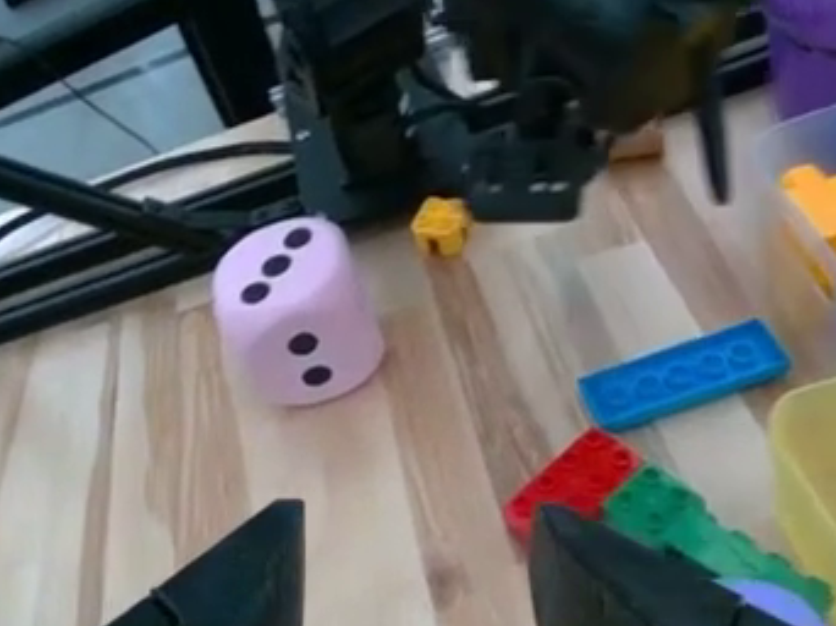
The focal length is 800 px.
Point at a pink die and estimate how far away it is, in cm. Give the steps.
Position in the image: (292, 306)
Edges: (262, 231), (327, 400)
Apparent size = sqrt((327 - 262)^2 + (400 - 231)^2) = 181 px
Physical size ≈ 10.3 cm
Distance = focal length * physical size / apparent size = 800 * 10.3 / 181 = 45.5 cm
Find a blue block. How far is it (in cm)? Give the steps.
Position in the image: (727, 360)
Edges: (587, 409), (779, 344)
Apparent size = sqrt((779 - 587)^2 + (409 - 344)^2) = 203 px
Physical size ≈ 9.9 cm
Distance = focal length * physical size / apparent size = 800 * 9.9 / 203 = 39.0 cm
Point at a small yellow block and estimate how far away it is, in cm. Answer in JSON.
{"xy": [438, 226], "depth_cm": 50.9}
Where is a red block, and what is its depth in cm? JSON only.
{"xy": [597, 463], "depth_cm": 37.6}
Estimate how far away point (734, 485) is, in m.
0.37
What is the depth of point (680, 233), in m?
0.47
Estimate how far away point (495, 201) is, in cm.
37.3
